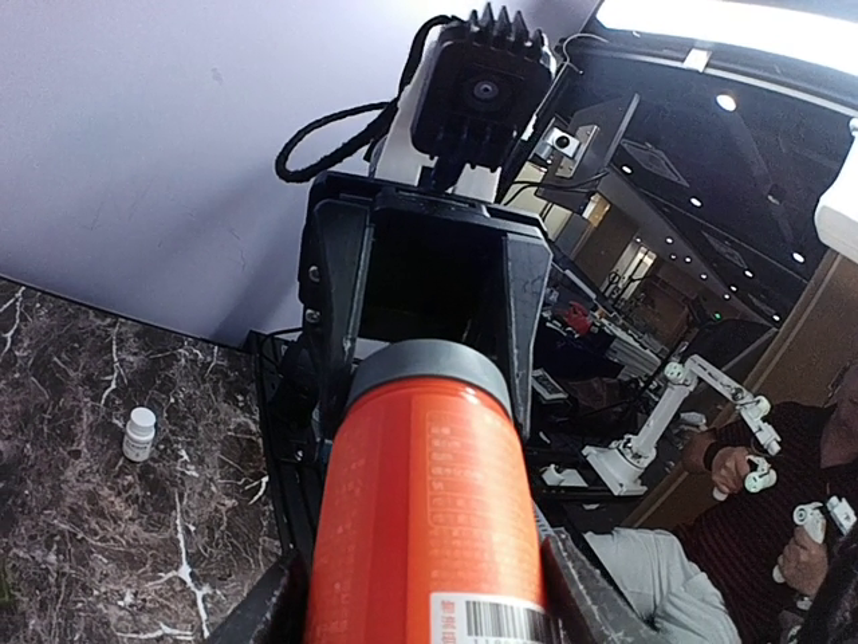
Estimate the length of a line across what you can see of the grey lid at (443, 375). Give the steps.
Physical span ≈ 4.1 cm
Edge pixels: (356, 371), (503, 379)
Apparent span = √((503 − 356)² + (379 − 371)²) = 147 px
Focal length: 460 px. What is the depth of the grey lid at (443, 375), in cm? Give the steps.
Distance = focal length × physical span / apparent span = 460 × 4.1 / 147 = 12.8 cm
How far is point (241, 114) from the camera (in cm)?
60.5
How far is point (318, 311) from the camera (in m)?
0.19
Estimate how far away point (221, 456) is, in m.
0.52
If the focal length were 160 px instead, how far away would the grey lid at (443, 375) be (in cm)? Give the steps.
Distance = focal length × physical span / apparent span = 160 × 4.1 / 147 = 4.5 cm
